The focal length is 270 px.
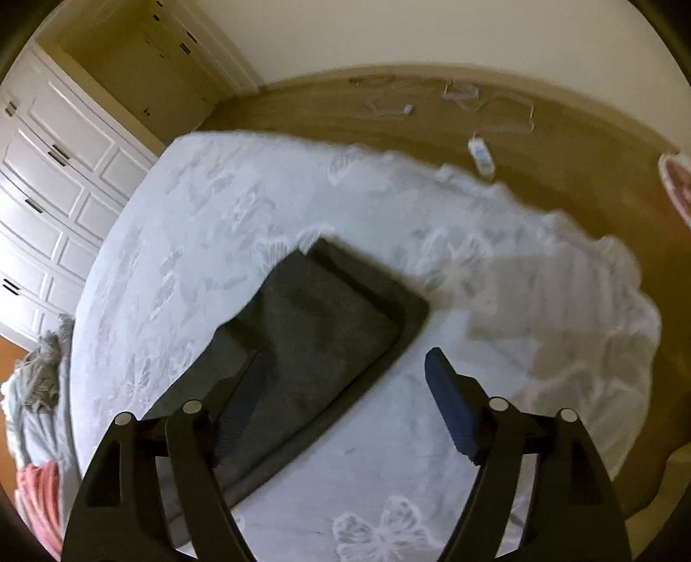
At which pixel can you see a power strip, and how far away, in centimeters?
[480, 156], 71.7 centimeters

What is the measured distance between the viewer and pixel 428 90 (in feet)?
3.29

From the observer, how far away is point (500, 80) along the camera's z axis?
794 mm

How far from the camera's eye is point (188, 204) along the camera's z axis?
0.44 metres

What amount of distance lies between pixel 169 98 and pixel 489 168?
164.86 inches

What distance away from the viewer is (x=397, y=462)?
129 millimetres

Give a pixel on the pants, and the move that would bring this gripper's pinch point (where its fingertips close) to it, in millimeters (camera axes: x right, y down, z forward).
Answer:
[315, 333], offset (-22, 0, 53)

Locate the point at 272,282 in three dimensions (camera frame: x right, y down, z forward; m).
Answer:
(-0.061, 0.002, 0.218)

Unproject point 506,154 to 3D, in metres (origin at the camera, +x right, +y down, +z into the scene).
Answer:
(0.523, -0.408, 0.674)

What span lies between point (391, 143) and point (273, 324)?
0.97 meters

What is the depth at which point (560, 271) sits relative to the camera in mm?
132

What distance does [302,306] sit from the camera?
0.20 meters

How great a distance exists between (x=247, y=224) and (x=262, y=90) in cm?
298.3

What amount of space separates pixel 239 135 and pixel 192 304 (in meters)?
0.41

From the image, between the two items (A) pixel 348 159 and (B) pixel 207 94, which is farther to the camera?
(B) pixel 207 94

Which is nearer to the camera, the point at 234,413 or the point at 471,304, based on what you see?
the point at 234,413

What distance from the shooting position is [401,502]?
0.12 m

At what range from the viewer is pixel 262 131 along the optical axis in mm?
1641
